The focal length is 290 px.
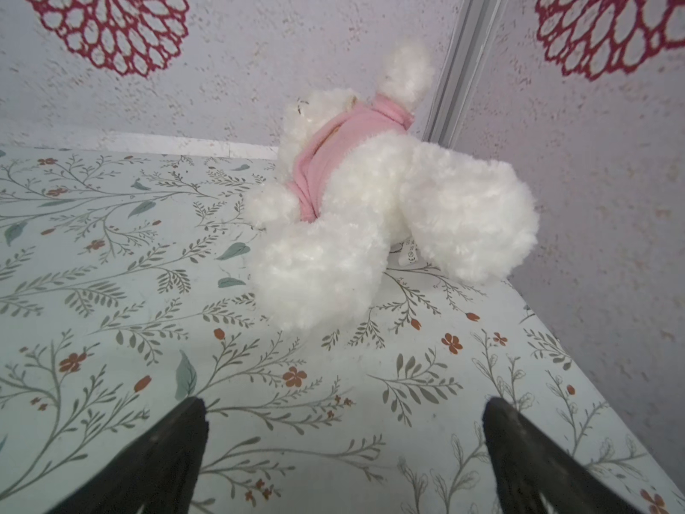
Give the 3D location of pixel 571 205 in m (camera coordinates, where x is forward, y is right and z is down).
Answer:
(0.298, 0.241, -0.051)

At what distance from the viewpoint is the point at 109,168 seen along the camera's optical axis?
1.161 feet

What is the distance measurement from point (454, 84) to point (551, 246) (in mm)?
283

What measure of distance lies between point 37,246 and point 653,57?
1.780 ft

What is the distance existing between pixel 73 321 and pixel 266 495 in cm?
17.4

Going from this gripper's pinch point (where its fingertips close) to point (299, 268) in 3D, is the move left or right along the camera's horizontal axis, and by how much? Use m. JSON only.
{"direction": "left", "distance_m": 0.026}

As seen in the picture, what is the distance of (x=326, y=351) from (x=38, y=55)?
1.596ft

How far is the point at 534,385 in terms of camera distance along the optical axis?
0.721 feet

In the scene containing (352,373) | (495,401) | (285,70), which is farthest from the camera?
(285,70)

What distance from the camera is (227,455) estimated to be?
0.525ft

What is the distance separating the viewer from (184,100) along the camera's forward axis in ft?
1.351

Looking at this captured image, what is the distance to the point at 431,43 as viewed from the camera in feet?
1.426

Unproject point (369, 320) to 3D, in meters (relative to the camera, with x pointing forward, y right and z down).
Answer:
(0.240, 0.023, 0.049)

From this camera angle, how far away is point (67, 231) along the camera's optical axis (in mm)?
267

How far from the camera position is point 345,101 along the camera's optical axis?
326 mm

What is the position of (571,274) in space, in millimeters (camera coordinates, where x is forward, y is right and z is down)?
(296, 239, 17)

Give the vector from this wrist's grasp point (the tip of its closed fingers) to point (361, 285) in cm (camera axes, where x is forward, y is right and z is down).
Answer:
(8.1, 1.0, -3.3)

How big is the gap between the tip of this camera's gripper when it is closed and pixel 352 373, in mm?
112

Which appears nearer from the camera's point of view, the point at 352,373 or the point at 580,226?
the point at 352,373

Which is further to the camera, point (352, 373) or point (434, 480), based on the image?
point (352, 373)

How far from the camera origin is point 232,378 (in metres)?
0.190

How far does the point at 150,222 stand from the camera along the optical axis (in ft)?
0.960

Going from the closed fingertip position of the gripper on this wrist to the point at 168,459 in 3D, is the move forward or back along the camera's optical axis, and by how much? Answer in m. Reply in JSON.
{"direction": "back", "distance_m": 0.017}

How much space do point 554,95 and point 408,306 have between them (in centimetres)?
28.1

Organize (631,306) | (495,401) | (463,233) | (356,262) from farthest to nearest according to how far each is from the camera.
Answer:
(631,306), (356,262), (463,233), (495,401)

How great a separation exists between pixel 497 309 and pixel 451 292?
0.146ft

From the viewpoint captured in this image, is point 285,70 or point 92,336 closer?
point 92,336
